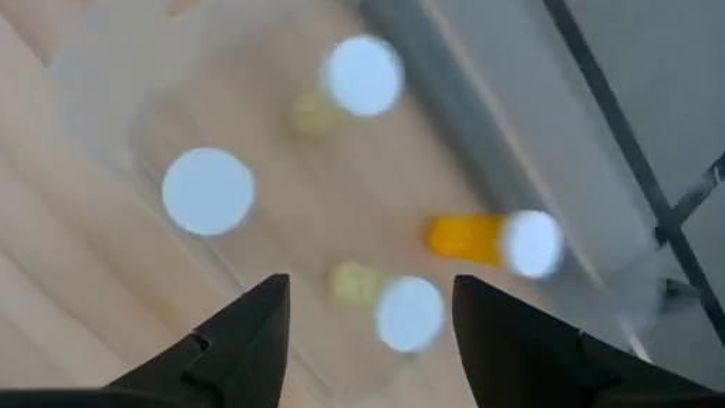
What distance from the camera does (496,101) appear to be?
0.260 meters

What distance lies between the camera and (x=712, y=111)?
1441mm

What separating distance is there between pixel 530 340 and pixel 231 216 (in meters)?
0.104

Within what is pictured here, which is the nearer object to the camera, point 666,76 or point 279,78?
point 279,78

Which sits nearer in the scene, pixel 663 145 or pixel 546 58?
pixel 546 58

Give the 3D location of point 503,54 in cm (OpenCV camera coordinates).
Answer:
(7.8, -8.3, 26.2)

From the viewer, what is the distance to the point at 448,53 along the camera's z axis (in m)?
0.248

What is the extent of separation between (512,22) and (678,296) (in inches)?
7.16

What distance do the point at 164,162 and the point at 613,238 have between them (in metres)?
0.230

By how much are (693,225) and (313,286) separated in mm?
1550

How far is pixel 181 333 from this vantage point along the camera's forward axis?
0.672 ft

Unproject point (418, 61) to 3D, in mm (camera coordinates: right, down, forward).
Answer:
(29, -74, 242)

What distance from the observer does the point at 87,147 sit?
19.0 centimetres

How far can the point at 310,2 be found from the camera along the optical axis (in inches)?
8.69

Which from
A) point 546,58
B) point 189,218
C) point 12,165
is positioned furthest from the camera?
point 546,58

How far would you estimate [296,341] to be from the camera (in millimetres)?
222

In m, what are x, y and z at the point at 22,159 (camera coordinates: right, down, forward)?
(-0.140, -0.018, 0.180)

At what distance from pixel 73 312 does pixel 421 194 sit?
172 millimetres

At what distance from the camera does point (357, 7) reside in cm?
22.9

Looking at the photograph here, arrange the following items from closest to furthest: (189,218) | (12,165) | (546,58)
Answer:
(189,218) < (12,165) < (546,58)

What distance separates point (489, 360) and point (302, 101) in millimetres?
156

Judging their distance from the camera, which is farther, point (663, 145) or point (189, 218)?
point (663, 145)

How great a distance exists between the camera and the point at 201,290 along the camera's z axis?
20.9cm
